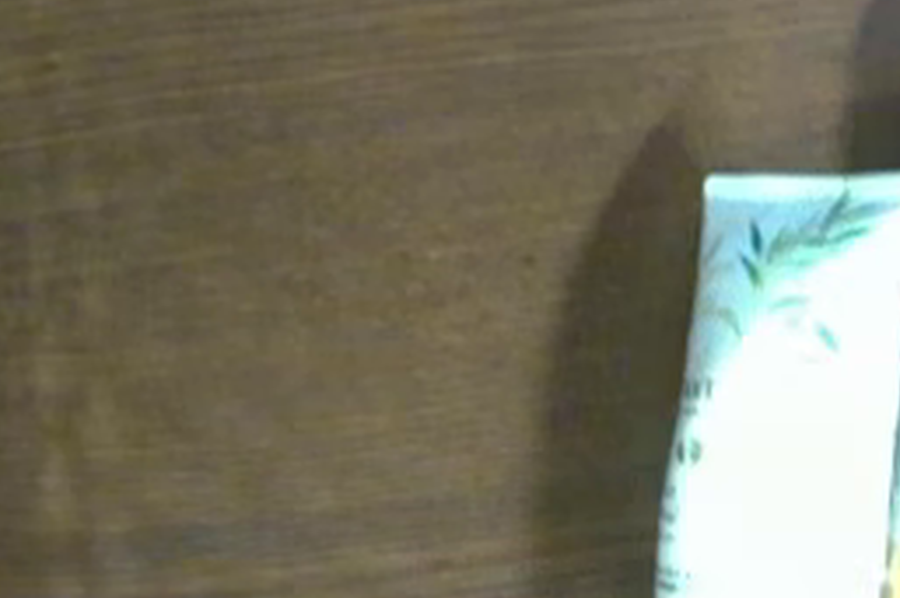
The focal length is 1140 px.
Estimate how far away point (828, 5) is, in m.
0.366
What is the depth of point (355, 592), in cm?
34.3
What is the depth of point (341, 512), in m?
0.349
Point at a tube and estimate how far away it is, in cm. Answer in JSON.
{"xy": [782, 456], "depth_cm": 29.7}
